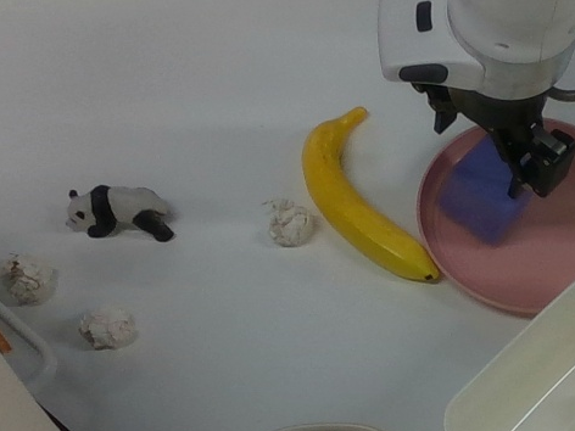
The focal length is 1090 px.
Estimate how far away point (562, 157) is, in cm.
79.6
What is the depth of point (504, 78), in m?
0.69
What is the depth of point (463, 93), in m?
0.75
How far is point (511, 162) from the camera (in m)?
0.83
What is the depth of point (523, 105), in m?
0.75
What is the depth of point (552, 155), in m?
0.79
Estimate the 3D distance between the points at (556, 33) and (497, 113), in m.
0.10
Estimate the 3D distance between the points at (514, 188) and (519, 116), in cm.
11.6
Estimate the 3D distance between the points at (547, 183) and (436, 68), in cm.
15.9
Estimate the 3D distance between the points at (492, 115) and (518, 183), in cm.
11.6
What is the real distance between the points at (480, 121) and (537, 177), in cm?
7.7
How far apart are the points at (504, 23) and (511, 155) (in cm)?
18.9
